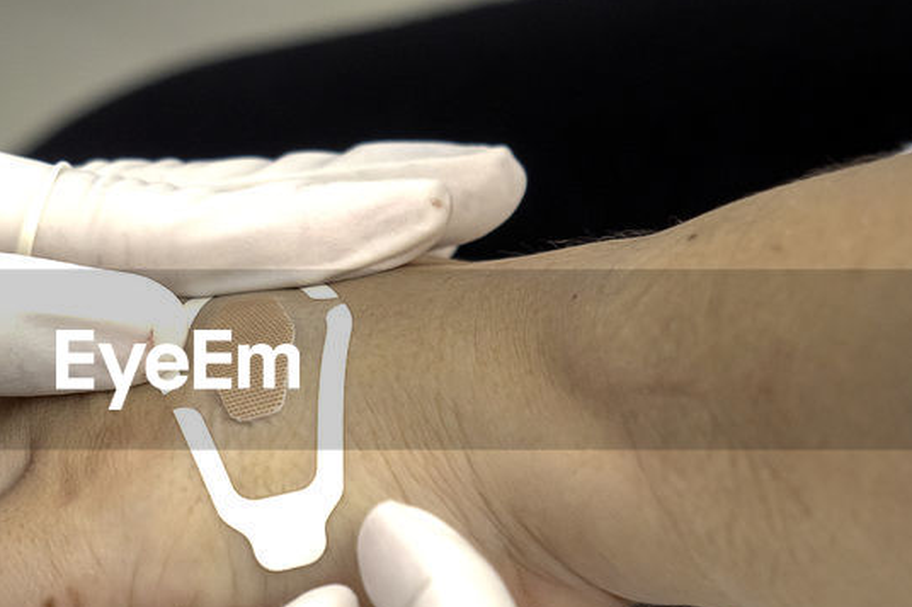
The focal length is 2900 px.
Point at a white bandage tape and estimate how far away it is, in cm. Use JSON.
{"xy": [293, 507], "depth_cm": 49.9}
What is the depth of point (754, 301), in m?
0.469
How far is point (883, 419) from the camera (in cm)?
45.3
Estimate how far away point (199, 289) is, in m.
0.528
